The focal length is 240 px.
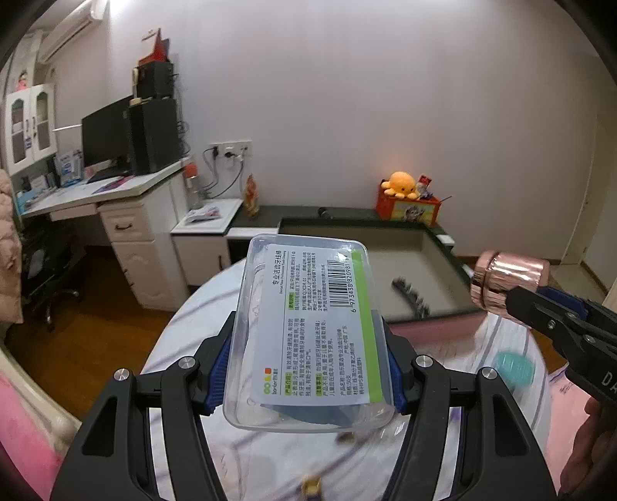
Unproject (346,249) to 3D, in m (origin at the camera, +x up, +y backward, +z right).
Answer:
(0.002, -0.111, 0.021)

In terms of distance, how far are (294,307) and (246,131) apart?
51.47 inches

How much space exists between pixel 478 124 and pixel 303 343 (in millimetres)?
1714

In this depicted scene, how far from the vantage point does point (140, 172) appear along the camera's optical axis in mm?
922

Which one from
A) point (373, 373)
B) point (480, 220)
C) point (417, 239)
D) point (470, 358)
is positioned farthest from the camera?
point (480, 220)

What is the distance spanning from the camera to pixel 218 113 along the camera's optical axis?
1091mm

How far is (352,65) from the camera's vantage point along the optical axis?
0.945m

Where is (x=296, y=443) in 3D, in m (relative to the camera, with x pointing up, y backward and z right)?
(-0.174, -0.167, -0.006)

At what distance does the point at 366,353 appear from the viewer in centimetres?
7.7

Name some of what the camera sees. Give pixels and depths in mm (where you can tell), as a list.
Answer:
- white desk (116,200): 801 mm
- orange plush (401,185): 1114 mm
- clear plastic box (305,328)

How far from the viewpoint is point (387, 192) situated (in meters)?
1.147

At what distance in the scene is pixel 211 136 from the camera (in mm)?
1161

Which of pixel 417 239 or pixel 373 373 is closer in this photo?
pixel 373 373

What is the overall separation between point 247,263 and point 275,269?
1.4 centimetres

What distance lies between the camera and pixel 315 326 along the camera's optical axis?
0.275 feet

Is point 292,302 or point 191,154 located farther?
point 191,154

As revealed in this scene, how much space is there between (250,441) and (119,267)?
6.279 feet

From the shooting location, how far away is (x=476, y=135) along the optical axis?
42.67 inches
